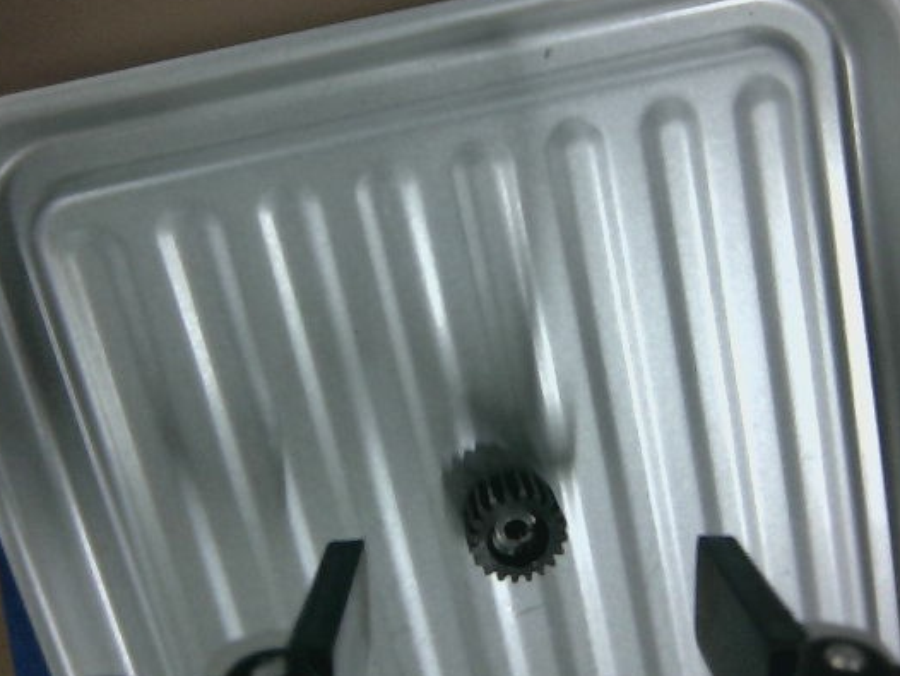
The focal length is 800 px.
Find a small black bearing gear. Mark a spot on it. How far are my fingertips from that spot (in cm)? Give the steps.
Where the fingertips would meet: pixel (529, 575), depth ≈ 16.0 cm
Small black bearing gear: pixel (514, 519), depth ≈ 17.3 cm
Ahead = object depth - fingertip depth = 17.3 - 16.0 = 1.3 cm
Right of the fingertips ≈ -0.2 cm
Down from the fingertips ≈ -0.8 cm
Straight-line distance = sqrt(ahead^2 + right^2 + down^2) = sqrt(1.3^2 + (-0.2)^2 + (-0.8)^2) = 1.5 cm
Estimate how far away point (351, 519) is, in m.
0.179
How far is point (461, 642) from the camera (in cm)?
18.8
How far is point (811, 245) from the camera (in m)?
0.178
